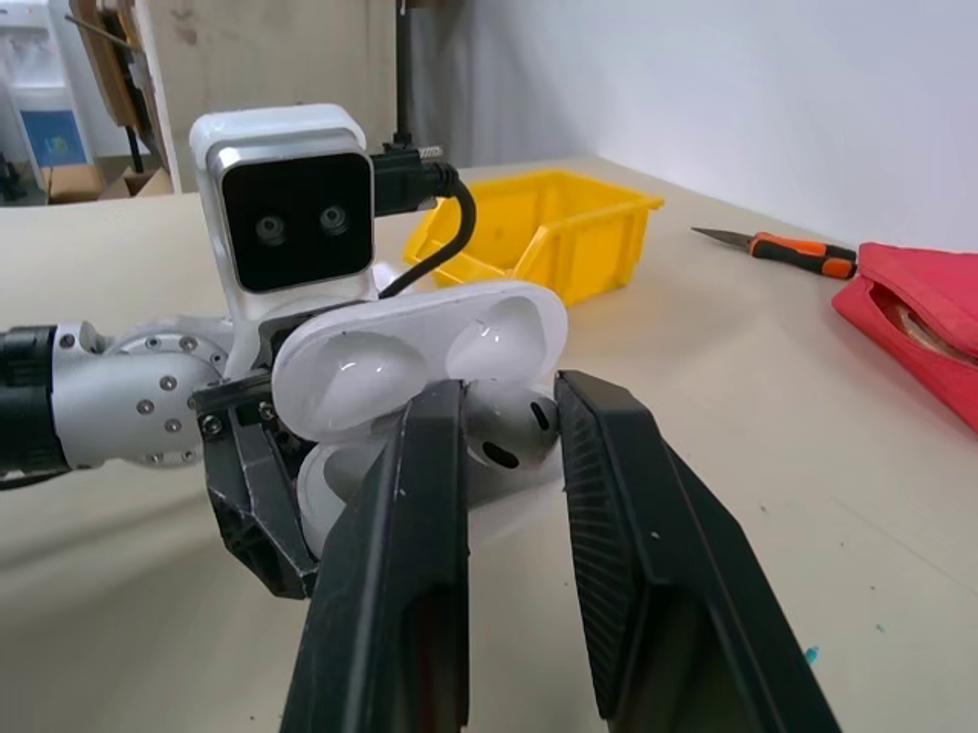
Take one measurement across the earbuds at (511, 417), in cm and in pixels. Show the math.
Physical span ≈ 1.3 cm
Opposite edges: (508, 467), (514, 387)
Apparent span = √((514 − 508)² + (467 − 387)²) = 80 px
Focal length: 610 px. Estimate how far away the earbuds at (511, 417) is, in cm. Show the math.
Depth = focal length × physical span / apparent span = 610 × 1.3 / 80 = 9.9 cm
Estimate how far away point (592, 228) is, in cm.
42.5
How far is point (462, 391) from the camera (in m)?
0.090
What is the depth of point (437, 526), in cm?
6.2
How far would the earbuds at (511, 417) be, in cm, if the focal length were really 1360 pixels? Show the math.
Depth = focal length × physical span / apparent span = 1360 × 1.3 / 80 = 22.1 cm
